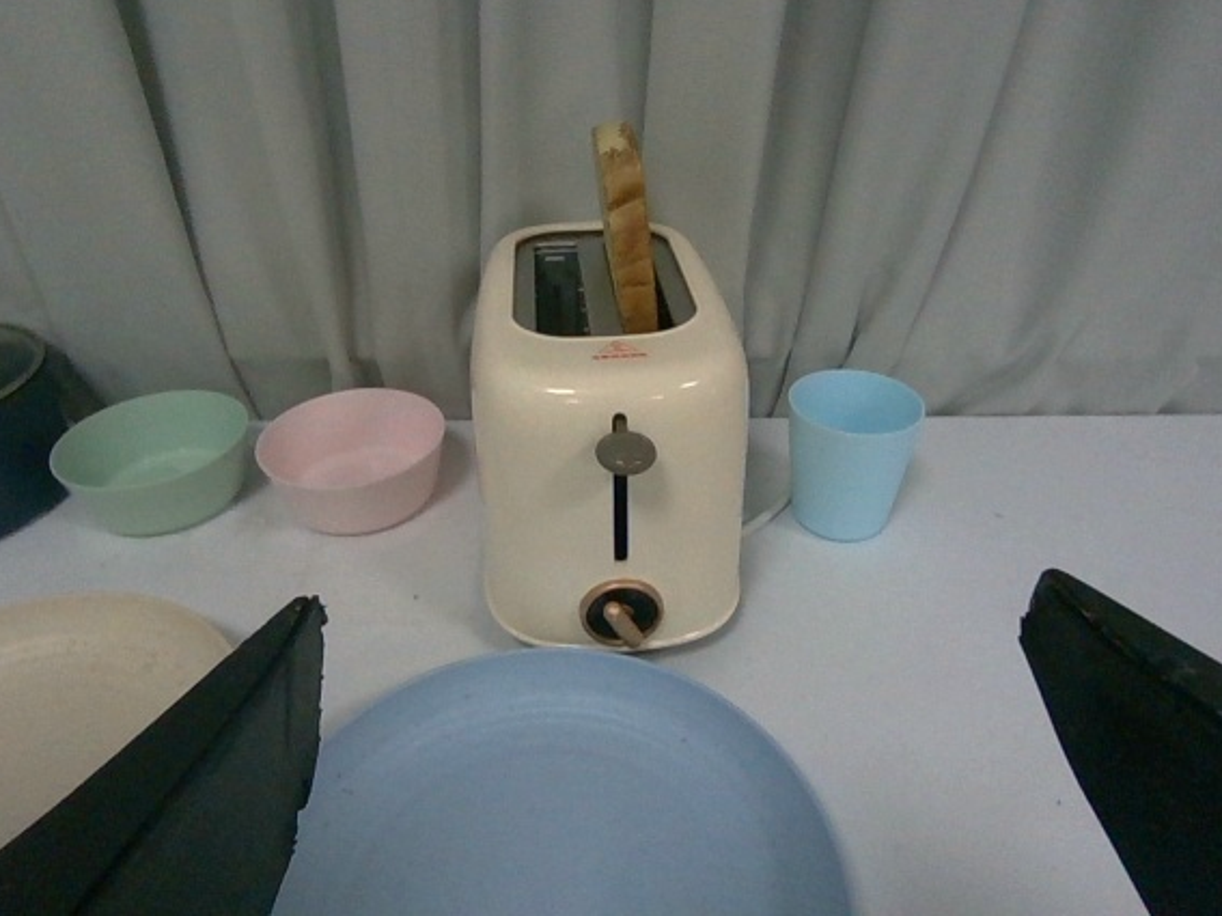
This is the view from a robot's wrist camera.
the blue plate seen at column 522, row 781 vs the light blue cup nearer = The blue plate.
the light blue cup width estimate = 64 mm.
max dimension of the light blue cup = 100 mm.
